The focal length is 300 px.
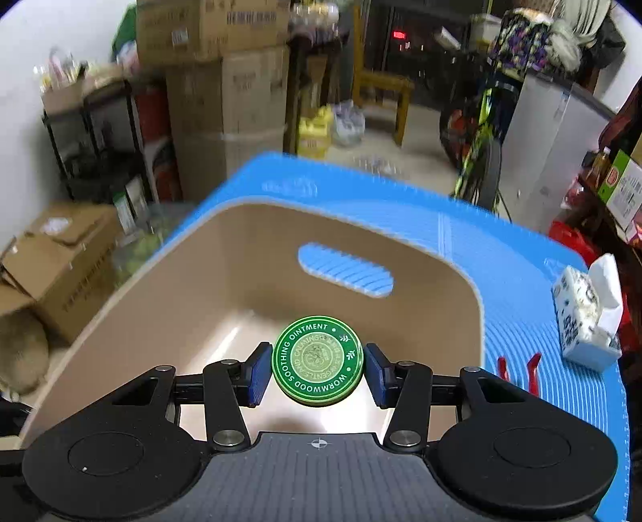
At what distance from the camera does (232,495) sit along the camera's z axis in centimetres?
4.1

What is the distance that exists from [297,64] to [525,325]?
118.7cm

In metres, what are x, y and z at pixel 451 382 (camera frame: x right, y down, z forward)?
(0.043, 0.032, 0.087)

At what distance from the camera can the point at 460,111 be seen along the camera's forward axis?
1.353 m

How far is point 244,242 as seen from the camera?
0.241 meters

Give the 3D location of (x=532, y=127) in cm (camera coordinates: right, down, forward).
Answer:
(112.4, -82.1, 112.8)

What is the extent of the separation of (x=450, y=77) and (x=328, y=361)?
10.444ft

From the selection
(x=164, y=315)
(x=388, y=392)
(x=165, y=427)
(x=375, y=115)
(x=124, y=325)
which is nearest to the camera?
(x=165, y=427)

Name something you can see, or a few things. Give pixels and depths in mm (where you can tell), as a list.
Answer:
- tissue box [588, 321]
- round green ointment tin [318, 360]: 124 mm
- bin [193, 305]: 221 mm

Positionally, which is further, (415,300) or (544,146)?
(544,146)

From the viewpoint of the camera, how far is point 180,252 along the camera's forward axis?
0.621 ft

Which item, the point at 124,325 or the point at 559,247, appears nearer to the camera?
the point at 124,325

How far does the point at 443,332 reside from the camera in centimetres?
20.9

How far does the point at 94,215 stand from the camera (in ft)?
2.363

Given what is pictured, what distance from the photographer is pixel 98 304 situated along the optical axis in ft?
2.468

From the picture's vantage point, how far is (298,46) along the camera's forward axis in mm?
871

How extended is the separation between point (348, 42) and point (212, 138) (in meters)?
1.241

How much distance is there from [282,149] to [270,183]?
0.885m
